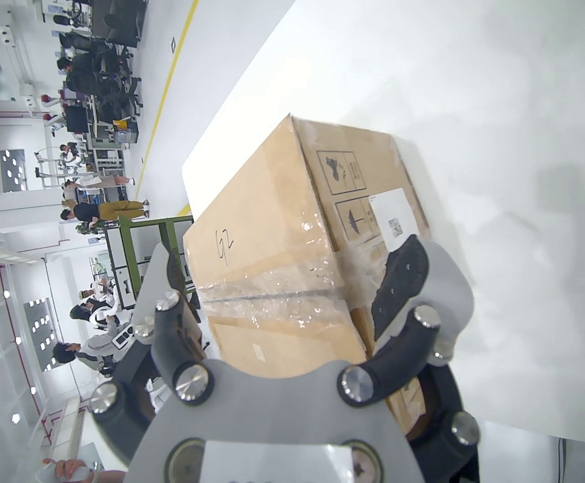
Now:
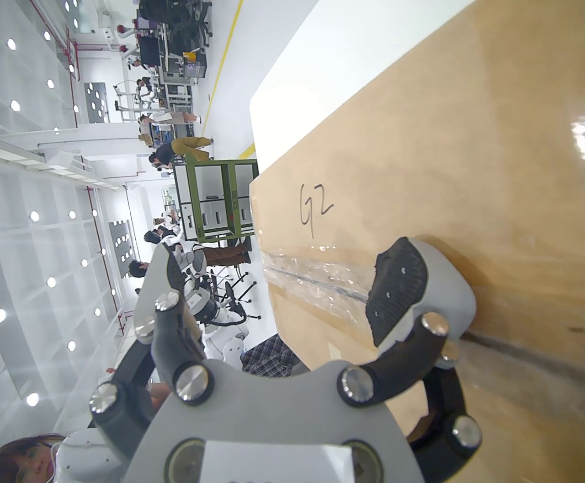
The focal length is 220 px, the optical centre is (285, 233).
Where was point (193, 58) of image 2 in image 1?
[123, 125]
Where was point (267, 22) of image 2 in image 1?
[195, 96]
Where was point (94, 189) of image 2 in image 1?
[6, 266]
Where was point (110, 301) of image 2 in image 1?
[30, 403]
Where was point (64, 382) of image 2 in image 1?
out of view
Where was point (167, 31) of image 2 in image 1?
[96, 102]
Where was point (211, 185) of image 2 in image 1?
[148, 246]
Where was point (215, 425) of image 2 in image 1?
on the gripper
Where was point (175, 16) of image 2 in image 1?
[104, 89]
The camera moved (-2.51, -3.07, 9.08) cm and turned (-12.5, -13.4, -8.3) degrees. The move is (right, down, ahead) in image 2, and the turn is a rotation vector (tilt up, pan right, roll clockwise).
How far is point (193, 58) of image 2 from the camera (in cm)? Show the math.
Same point in image 1: (123, 125)
Lens distortion: too large to triangulate
Depth by eye ≈ 344.9 cm
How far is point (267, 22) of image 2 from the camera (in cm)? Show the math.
Same point in image 1: (195, 96)
Lens distortion: too large to triangulate
Depth by eye ≈ 173.6 cm
